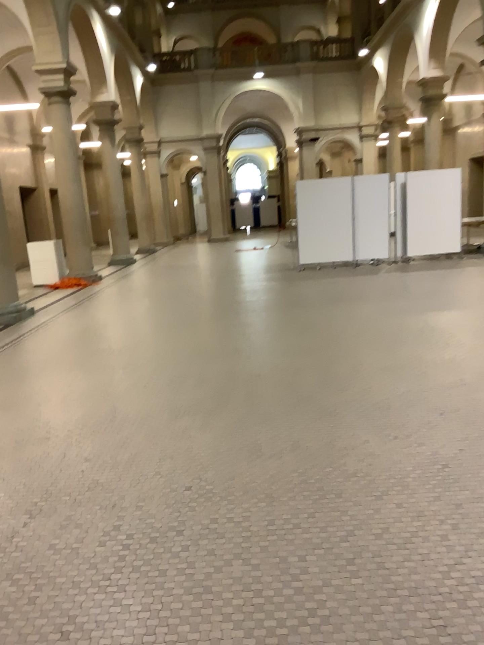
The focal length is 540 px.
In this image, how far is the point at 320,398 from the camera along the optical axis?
13.3 feet

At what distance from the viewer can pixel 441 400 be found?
3848 mm

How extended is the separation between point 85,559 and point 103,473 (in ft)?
2.57

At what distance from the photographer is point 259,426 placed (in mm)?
3637

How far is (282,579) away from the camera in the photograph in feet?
7.07

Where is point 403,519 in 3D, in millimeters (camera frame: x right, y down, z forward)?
(752, 943, 2486)

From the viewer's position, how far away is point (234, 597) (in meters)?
2.08

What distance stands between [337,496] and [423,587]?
707 millimetres

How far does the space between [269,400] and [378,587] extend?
207cm

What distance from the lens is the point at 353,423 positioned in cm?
357

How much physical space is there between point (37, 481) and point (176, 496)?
2.90ft

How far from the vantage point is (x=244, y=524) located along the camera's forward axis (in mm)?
2537

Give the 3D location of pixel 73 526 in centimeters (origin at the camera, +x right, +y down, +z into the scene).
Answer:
(-82, 103, 262)

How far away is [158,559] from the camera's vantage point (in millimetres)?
2324

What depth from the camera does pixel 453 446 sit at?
10.3ft

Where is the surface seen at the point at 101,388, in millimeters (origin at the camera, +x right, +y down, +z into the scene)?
(-1210, 627, 4637)

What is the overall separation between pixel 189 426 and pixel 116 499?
95cm
